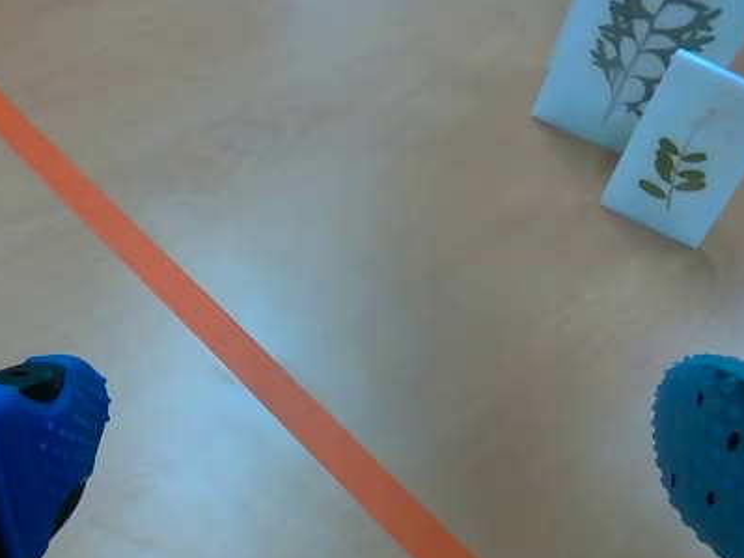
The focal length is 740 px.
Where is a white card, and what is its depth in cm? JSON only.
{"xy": [709, 124], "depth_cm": 36.8}
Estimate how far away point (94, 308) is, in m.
0.340
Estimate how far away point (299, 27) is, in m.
0.487
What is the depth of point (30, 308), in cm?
33.6
